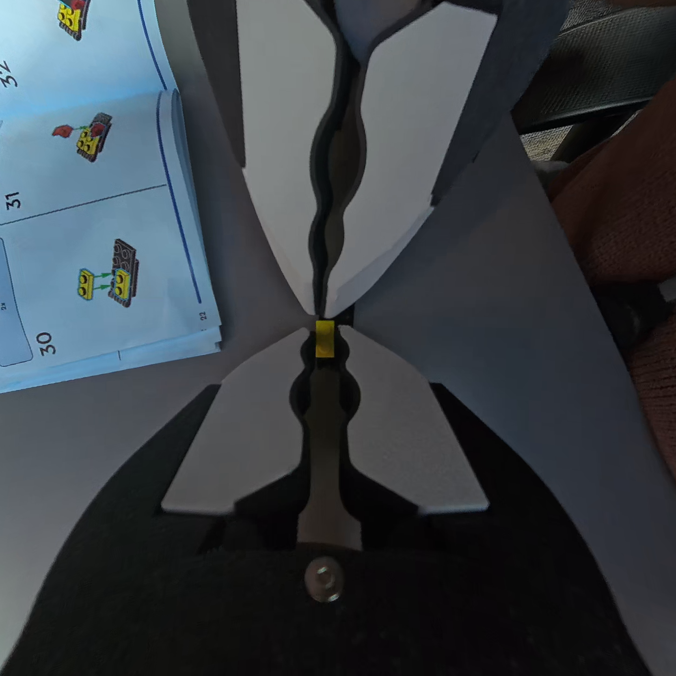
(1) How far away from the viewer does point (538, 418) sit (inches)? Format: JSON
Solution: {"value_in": 6.0}
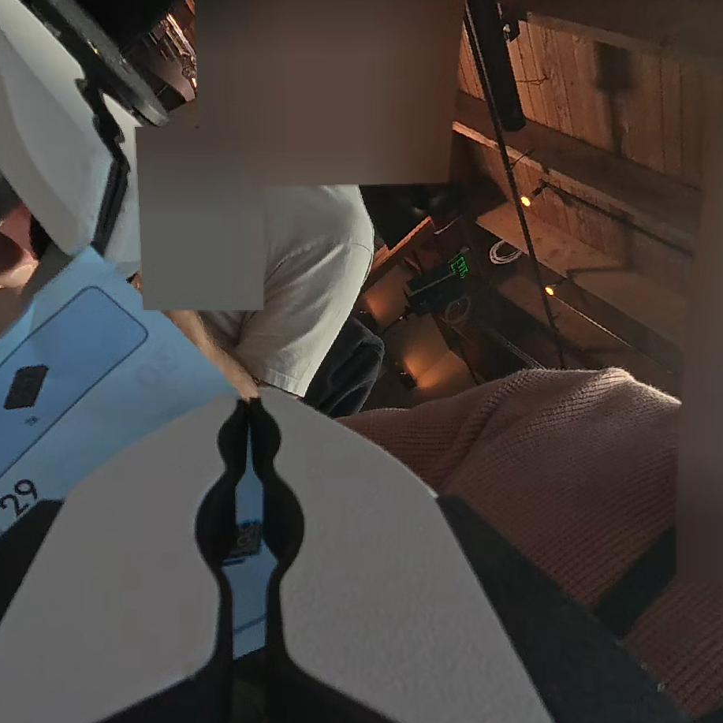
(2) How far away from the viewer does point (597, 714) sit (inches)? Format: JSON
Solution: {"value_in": 2.6}
